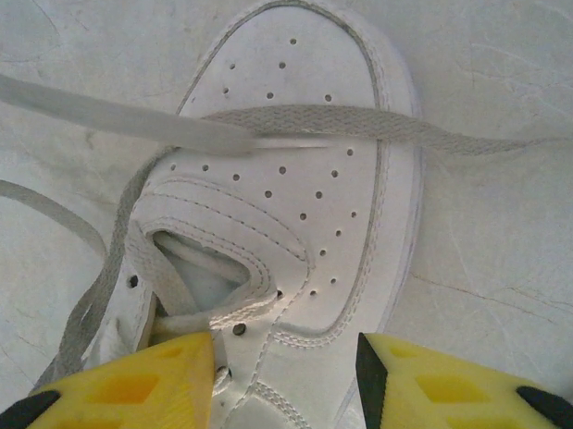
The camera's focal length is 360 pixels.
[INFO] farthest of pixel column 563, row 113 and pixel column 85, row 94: pixel column 85, row 94
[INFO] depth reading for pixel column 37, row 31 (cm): 18.2
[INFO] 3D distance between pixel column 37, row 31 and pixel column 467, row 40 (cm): 20.1
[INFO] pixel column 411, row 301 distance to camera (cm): 15.2
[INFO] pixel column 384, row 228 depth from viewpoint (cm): 11.0
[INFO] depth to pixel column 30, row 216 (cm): 19.7
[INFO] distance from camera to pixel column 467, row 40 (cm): 13.5
